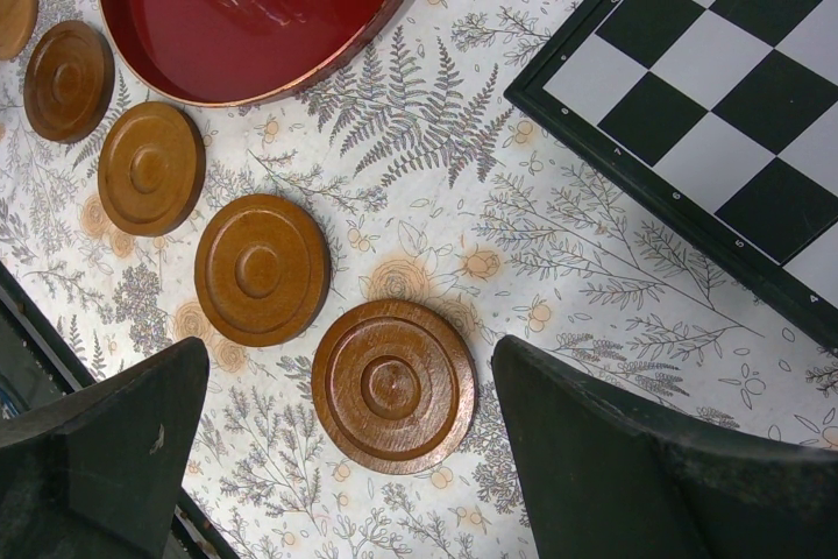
Is the chessboard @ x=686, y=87 still farther away than 40 centimetres along the line the tool tip is pointing? True or false?
False

How far in the gripper's pointing direction does the red tray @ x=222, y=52 lie beyond the fingertips (cm)?
30.1 centimetres

so is the chessboard left of the tool tip or what
True or false?
False

Which way should the end effector shift to line up with the red tray, left or right?
Left

